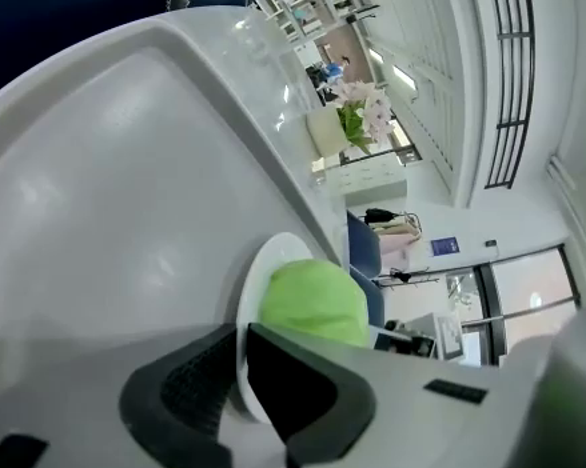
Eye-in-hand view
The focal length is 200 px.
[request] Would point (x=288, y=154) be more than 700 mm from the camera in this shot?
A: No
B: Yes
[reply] A: No
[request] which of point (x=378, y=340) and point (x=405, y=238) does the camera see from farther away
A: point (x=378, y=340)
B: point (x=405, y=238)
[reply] B: point (x=405, y=238)
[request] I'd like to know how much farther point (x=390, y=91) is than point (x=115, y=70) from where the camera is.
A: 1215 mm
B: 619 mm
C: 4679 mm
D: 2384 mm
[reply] C: 4679 mm
